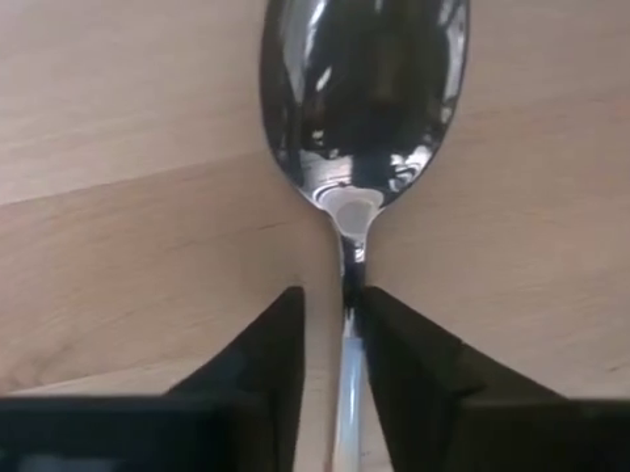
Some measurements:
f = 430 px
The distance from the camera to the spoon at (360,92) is 9 cm.
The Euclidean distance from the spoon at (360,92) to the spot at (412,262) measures 5 cm.
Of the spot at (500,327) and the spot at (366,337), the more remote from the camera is the spot at (500,327).
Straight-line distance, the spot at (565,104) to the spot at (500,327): 6 cm.
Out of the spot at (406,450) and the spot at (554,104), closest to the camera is the spot at (406,450).
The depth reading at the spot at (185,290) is 11 cm.
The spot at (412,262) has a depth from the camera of 11 cm.
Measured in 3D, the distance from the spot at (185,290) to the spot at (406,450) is 6 cm.
